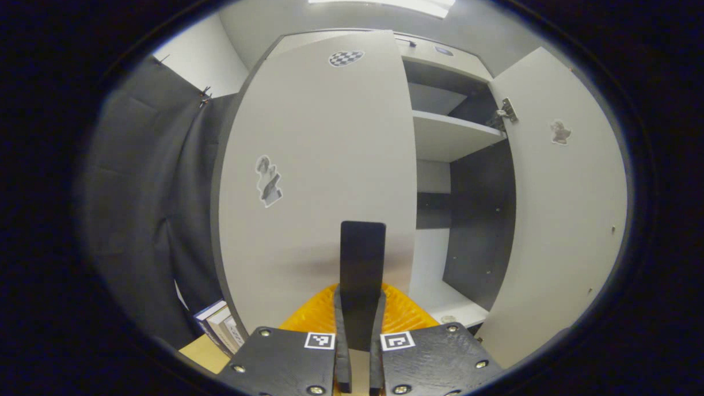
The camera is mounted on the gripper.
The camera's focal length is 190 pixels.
> When you look at this photo, can you tell me which of the two, the spot at pixel (456,149) or the spot at pixel (246,248), is positioned farther away from the camera that took it?
the spot at pixel (456,149)
> When you look at this photo, can you tell me which of the two, the spot at pixel (314,66) or the spot at pixel (309,291), is positioned farther away from the camera that took it?
the spot at pixel (314,66)
> What distance separates the spot at pixel (314,66) from the spot at pixel (251,102), in cm? A rough figure will do.
9 cm
